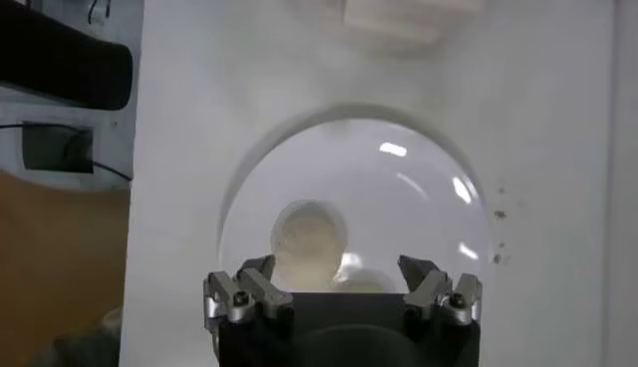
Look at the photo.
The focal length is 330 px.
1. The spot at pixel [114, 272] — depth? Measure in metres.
1.075
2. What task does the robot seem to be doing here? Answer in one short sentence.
The gripper seems to be picking up or placing pale, round items on a dish.
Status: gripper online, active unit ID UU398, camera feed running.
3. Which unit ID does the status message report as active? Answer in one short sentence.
The active unit ID is UU398.
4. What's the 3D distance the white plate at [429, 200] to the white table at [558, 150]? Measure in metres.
0.200
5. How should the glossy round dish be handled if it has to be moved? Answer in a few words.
Grip the rim gently, keep level.
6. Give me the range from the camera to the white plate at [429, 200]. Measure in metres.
0.396
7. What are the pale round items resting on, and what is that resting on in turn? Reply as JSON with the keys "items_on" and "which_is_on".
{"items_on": "white plate", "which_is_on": "white table"}
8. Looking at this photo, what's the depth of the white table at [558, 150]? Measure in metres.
0.434
